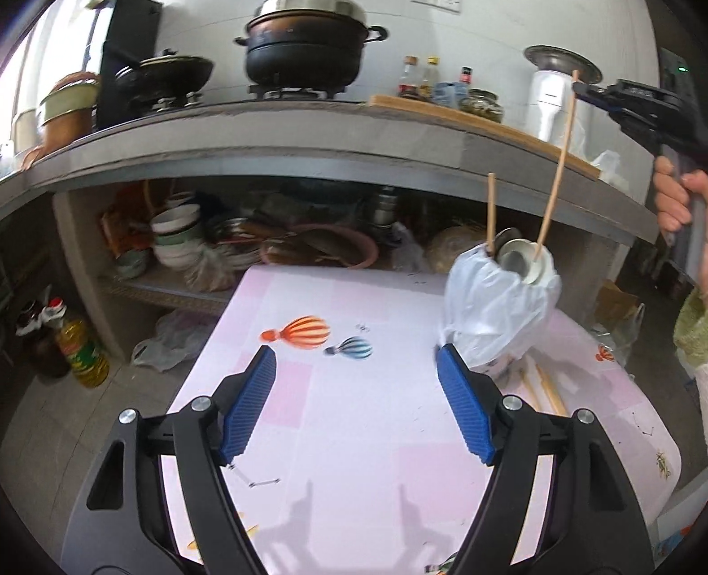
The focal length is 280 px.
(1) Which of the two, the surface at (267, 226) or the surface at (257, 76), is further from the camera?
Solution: the surface at (267, 226)
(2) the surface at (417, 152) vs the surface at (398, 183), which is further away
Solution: the surface at (398, 183)
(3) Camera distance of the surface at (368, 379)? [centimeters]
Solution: 32.4 cm
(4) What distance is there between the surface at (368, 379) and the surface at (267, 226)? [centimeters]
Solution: 47.8 cm
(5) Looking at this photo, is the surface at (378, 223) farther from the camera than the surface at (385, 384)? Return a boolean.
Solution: true
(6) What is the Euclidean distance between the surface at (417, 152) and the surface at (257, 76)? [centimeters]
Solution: 39.5 cm
